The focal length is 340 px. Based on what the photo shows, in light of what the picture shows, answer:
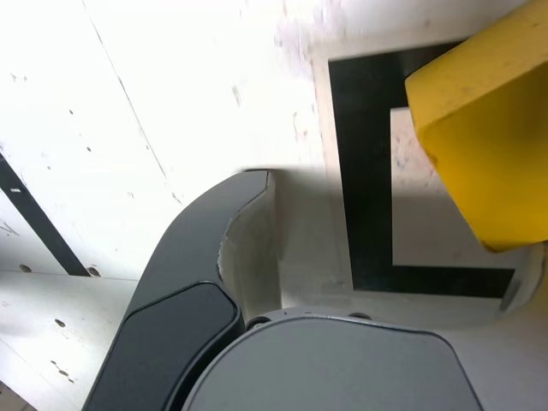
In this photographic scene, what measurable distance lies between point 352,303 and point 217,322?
4.62 inches

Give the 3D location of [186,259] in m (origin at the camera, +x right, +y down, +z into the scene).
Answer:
(-0.021, 0.013, 0.084)

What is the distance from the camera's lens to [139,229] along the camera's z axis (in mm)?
178

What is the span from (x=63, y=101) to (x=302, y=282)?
13.6cm

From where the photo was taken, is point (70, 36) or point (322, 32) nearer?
point (322, 32)

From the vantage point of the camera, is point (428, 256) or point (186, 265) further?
point (428, 256)

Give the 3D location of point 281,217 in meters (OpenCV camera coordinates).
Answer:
(0.004, 0.005, 0.148)

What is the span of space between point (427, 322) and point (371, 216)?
2.76 inches

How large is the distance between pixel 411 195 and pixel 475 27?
57mm

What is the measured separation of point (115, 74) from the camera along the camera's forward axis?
0.126 meters

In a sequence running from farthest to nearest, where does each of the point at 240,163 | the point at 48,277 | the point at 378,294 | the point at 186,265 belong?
the point at 48,277 > the point at 378,294 > the point at 240,163 > the point at 186,265

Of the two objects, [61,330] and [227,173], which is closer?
[227,173]

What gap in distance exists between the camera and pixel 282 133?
12.3cm

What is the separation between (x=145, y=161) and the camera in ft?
0.486

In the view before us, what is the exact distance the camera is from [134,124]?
138 millimetres

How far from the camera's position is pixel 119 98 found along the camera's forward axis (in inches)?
5.20

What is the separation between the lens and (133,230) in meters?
0.179

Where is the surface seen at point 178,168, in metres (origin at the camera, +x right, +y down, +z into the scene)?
(-0.040, -0.016, 0.146)

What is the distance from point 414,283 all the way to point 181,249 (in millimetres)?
111

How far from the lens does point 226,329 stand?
6.6cm

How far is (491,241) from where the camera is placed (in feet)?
0.284

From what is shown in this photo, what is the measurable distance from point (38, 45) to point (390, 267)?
169 millimetres

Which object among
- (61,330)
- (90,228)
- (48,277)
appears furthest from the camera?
(61,330)
